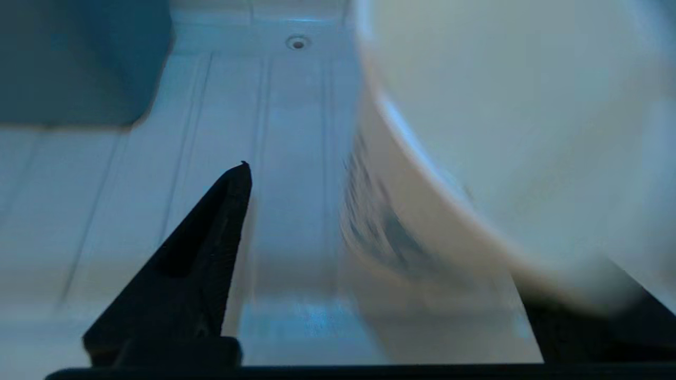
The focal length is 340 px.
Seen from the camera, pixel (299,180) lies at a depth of 15.2 centimetres.
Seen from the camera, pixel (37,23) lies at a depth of 12.0 centimetres.
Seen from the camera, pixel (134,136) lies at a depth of 16.0 centimetres.
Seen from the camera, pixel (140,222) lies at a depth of 13.8 centimetres.
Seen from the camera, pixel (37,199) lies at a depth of 13.9 centimetres.
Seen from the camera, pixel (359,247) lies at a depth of 13.6 centimetres.
